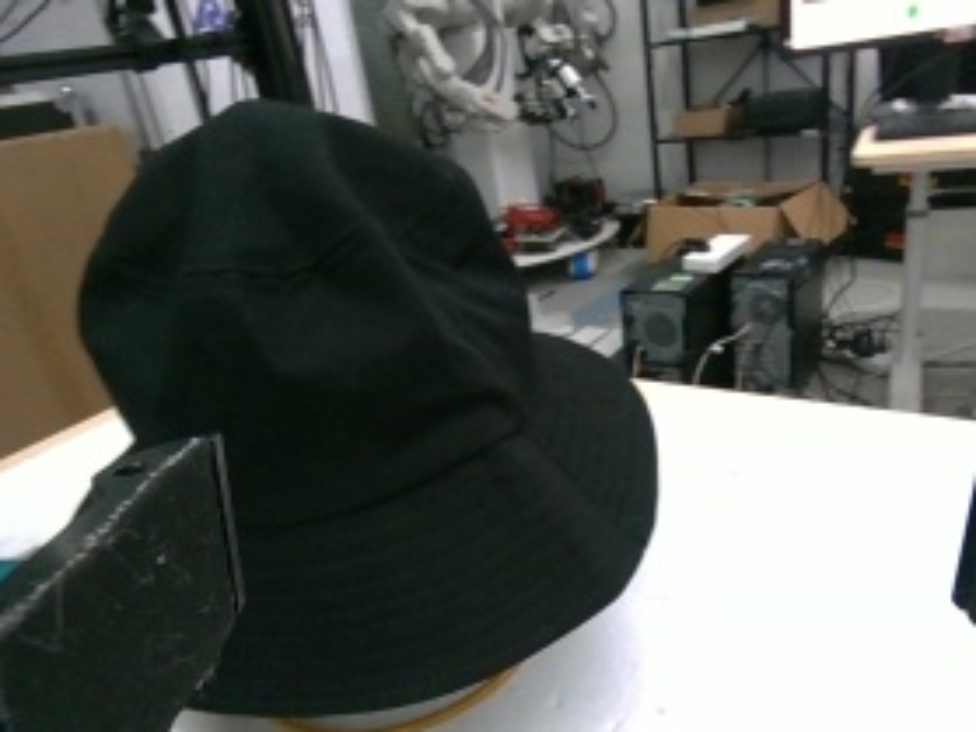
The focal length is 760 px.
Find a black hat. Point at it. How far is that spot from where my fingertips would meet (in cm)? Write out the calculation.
Where the fingertips would meet: at (573, 463), depth ≈ 11.2 cm
Black hat: at (306, 309), depth ≈ 24.3 cm
Ahead = object depth − fingertip depth = 24.3 − 11.2 = 13.1 cm
Right of the fingertips ≈ -7.5 cm
Down from the fingertips ≈ -4.1 cm
Total distance = √(ahead² + right² + down²) = √(13.1² + (-7.5)² + (-4.1)²) = 15.6 cm
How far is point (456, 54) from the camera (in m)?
2.949
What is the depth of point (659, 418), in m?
0.557
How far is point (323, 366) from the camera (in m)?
0.241
